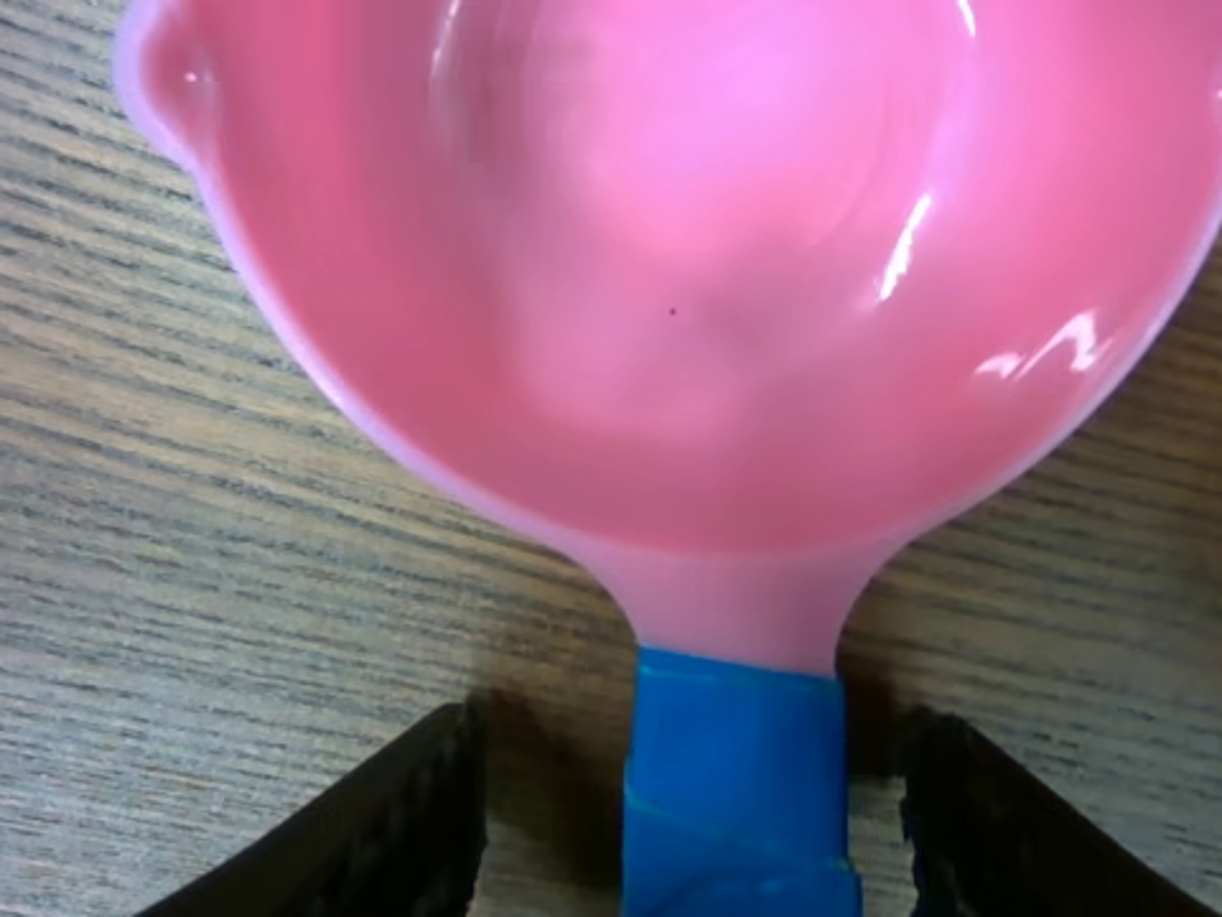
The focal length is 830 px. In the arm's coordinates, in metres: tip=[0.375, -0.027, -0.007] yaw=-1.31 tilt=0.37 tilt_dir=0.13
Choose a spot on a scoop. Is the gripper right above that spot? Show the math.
Scoop: at (719, 266)
Where the gripper would land: (706, 752)
Gap right in the picture ≈ 0.000 m
Gap up in the picture ≈ 0.055 m
Picture right, in the arm's axes = (cos(yaw), sin(yaw)) = (cos(-1.31), sin(-1.31)) = (0.258, -0.966)
Picture up, in the arm's axes = (-sin(yaw), cos(yaw)) = (0.966, 0.258)
Move = gap right × picture right + gap up × picture up = 0.000 × (0.258, -0.966) + 0.055 × (0.966, 0.258) = (0.053, 0.014) m
New position = tip + move = (0.375, -0.027) + (0.053, 0.014) = (0.428, -0.013) m
Length of the move = √(0.053² + 0.014²) = 0.055 m
Lined up (within 0.02 m)? 0.055 ≥ 0.02, so no
